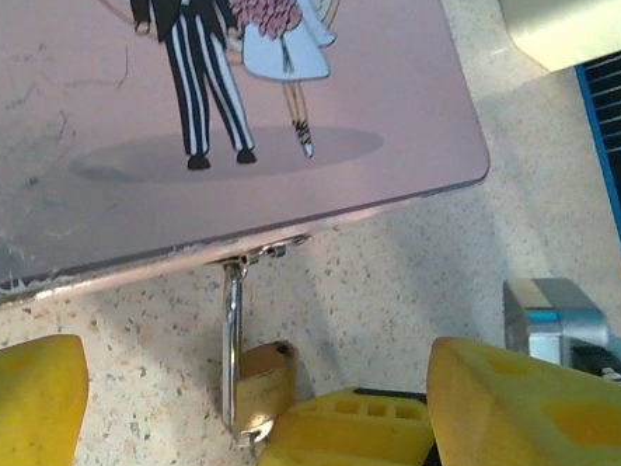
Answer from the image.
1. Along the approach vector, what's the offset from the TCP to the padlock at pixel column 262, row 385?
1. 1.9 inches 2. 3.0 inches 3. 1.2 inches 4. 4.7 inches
2
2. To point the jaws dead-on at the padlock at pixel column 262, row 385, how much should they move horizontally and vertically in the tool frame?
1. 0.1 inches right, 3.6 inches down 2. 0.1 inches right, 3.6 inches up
1
